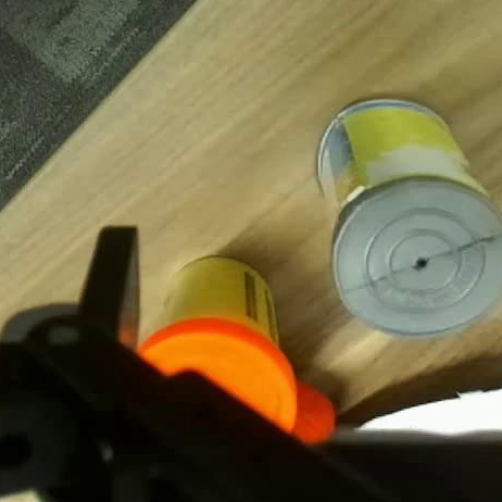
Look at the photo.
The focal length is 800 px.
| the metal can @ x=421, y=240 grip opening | 3.9 centimetres |
